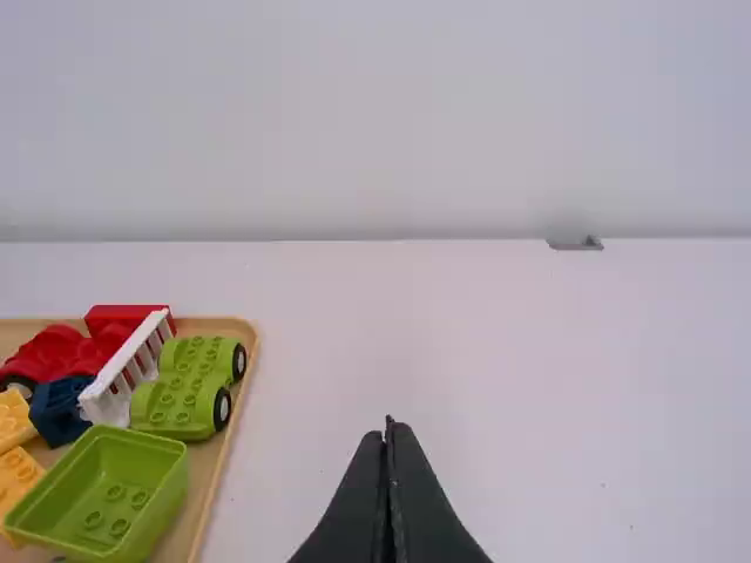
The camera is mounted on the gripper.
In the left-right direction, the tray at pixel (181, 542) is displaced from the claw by twelve centimetres to the left.
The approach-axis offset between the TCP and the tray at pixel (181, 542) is ten centimetres.
